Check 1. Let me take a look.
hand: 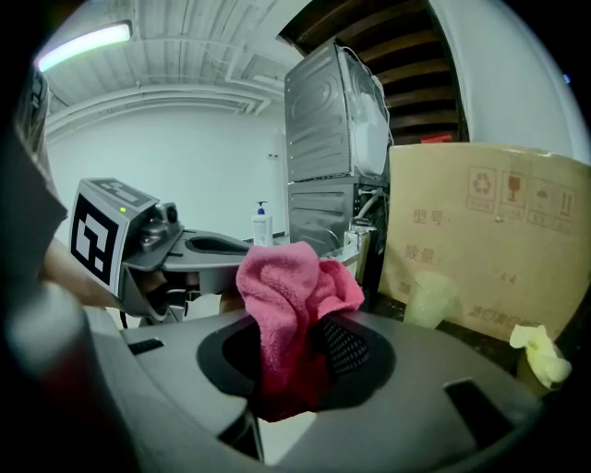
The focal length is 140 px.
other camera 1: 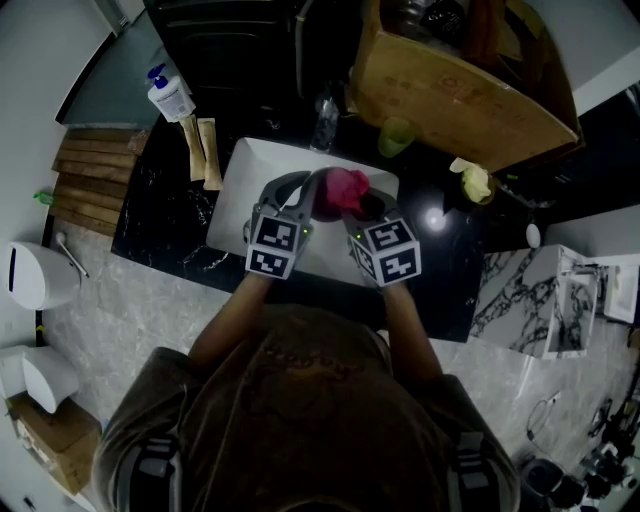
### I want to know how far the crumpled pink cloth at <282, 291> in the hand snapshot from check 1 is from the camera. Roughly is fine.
0.09 metres

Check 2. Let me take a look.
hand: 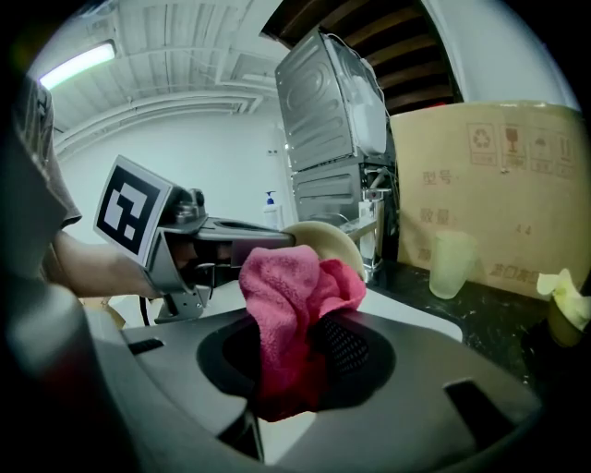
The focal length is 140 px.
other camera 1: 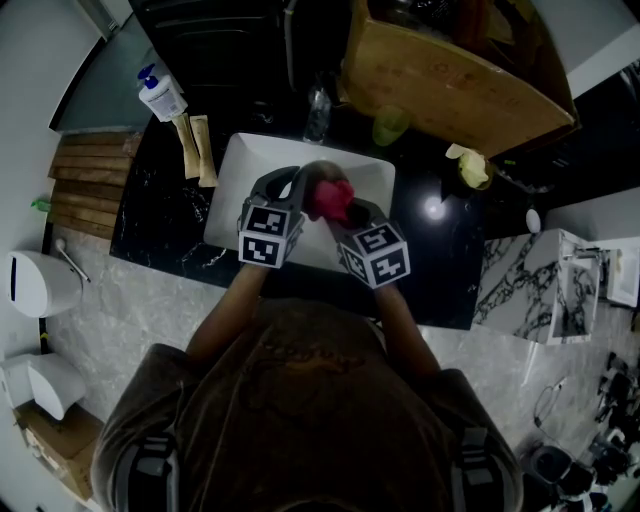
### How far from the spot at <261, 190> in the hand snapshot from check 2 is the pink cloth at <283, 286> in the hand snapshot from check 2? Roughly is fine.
2.33 metres

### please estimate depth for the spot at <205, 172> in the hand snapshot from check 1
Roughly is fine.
1.70 metres

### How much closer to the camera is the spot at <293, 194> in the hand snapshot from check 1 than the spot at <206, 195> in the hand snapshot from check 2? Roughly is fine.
0.89 metres

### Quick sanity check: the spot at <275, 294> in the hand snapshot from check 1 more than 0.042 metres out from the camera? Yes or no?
Yes

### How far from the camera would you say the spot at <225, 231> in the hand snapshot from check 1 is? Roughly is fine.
2.03 metres

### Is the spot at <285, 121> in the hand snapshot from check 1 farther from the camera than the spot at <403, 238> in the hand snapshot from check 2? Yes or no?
Yes

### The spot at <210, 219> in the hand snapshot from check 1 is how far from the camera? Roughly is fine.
1.86 metres

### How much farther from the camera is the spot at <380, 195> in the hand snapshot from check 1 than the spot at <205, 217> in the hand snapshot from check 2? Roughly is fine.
0.54 metres

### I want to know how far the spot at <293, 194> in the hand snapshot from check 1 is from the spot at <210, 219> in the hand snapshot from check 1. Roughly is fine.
1.59 metres

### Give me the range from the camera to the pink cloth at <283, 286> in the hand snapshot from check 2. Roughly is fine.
0.08 metres

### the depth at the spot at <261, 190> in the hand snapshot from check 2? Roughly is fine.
2.21 metres

